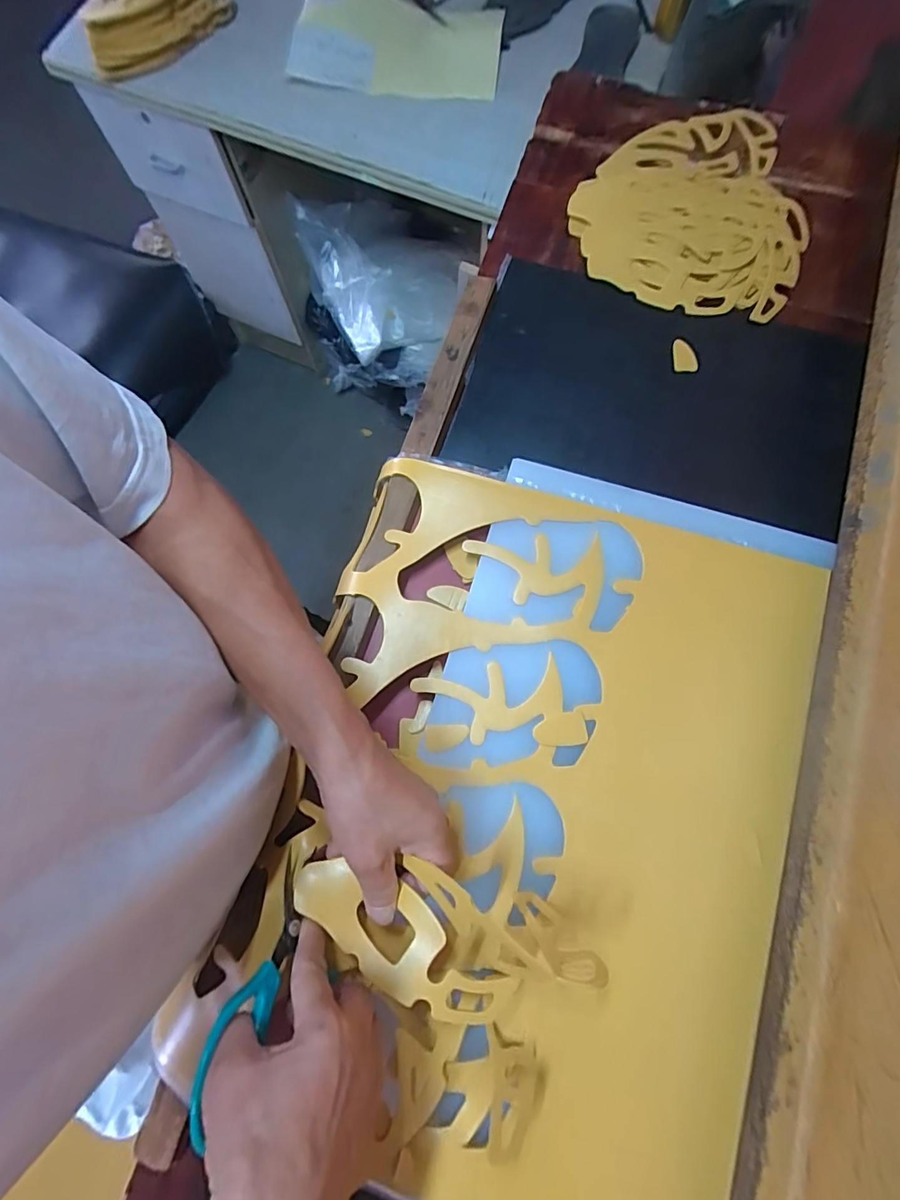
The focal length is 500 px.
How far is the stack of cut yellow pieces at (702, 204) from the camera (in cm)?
57.9
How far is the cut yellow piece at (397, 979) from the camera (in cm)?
35.8
